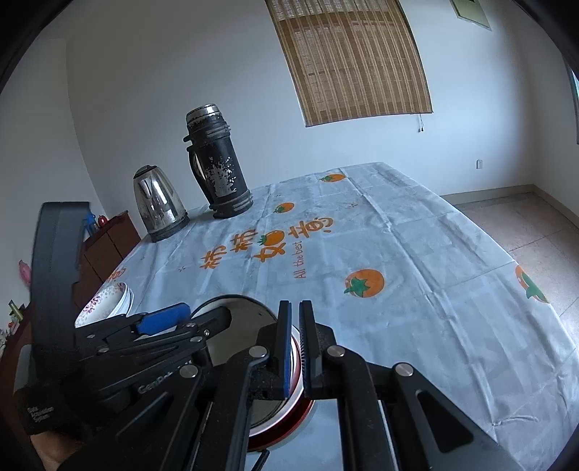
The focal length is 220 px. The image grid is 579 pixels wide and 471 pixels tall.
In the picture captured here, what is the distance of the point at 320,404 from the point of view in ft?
0.545

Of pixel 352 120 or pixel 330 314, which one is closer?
pixel 330 314

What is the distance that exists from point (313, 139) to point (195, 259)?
158.1 cm

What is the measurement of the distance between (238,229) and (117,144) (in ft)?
7.567

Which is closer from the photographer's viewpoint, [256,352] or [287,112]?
[256,352]

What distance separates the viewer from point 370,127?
158.7 cm

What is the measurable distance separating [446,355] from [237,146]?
6.350ft

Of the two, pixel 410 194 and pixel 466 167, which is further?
pixel 466 167

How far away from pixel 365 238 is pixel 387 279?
107 millimetres

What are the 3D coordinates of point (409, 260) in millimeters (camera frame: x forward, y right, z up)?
(293, 172, -16)

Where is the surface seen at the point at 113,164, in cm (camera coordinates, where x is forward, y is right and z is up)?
(173.8, -198.4, 94.4)

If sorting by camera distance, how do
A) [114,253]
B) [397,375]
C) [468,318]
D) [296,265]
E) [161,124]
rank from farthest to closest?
[114,253] → [161,124] → [296,265] → [468,318] → [397,375]

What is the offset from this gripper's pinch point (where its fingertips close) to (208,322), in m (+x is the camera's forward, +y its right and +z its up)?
(0.015, -0.060, -0.015)

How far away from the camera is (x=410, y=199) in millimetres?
442

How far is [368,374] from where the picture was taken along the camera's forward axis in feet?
0.215

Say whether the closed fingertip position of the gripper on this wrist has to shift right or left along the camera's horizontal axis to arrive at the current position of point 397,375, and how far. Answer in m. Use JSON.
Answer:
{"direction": "right", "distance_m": 0.036}

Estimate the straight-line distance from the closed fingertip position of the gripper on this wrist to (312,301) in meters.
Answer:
0.158

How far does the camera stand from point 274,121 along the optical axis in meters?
1.599

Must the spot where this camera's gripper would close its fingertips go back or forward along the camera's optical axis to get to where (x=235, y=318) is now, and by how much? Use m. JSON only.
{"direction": "forward", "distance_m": 0.036}

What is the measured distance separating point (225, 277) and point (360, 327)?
247 mm

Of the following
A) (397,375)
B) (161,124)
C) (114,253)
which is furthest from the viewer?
(114,253)

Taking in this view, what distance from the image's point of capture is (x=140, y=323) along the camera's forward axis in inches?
5.91

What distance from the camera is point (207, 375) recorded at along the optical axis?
0.070 metres

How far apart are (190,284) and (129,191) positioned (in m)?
2.341

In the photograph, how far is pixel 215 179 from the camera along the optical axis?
56.8cm

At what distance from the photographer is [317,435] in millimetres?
141

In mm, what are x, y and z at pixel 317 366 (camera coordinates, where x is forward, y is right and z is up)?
(75, 10, -44)
